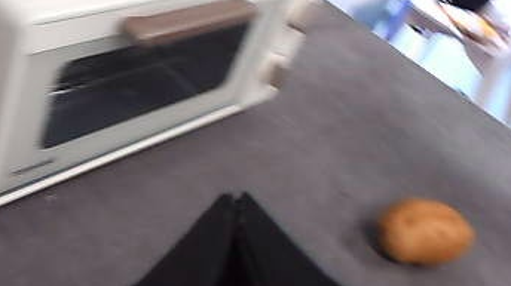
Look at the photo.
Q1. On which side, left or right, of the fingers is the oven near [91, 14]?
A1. The oven near [91, 14]? left.

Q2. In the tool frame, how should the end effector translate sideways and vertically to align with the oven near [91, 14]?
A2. The gripper should go 3.9 inches to the left and 1.8 inches down.

